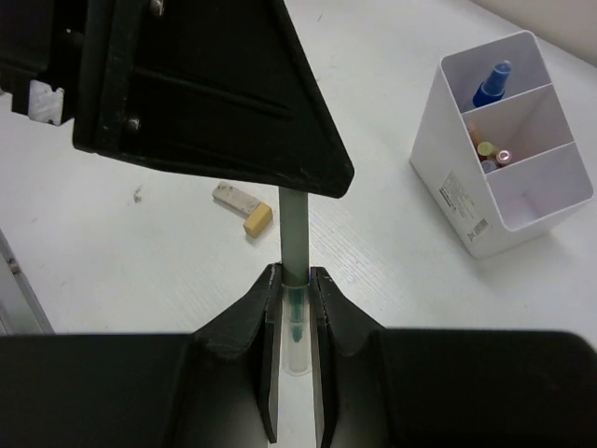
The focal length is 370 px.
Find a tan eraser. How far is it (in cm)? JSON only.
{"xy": [259, 218], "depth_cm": 37.4}
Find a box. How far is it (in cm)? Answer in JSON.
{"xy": [550, 190], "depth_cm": 35.2}
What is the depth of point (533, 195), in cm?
37.9
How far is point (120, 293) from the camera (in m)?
0.367
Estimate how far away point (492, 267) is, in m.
0.361
